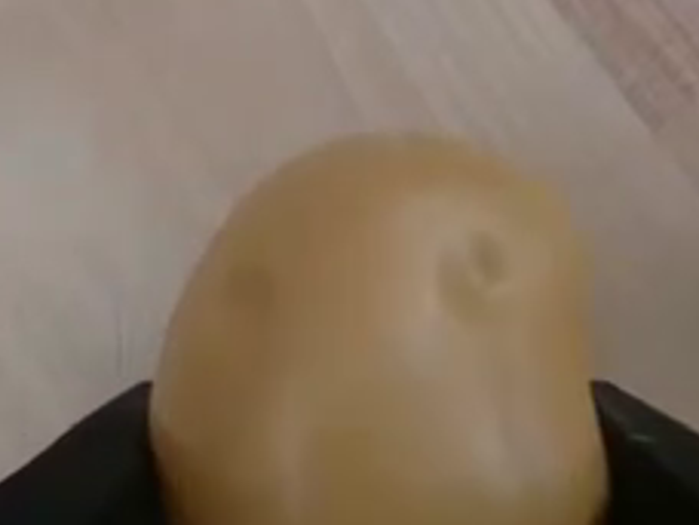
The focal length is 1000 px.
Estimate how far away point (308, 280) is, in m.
0.081
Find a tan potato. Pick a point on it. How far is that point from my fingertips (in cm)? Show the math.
Where the fingertips would meet: pixel (377, 426), depth ≈ 11.0 cm
Tan potato: pixel (375, 416), depth ≈ 7.8 cm
Forward = object depth - fingertip depth = 7.8 - 11.0 = -3.2 cm
Right of the fingertips ≈ -0.3 cm
Down from the fingertips ≈ -0.6 cm
Straight-line distance = √(forward² + right² + down²) = √((-3.2)² + (-0.3)² + (-0.6)²) = 3.3 cm
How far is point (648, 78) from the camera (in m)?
0.122
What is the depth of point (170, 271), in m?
0.118
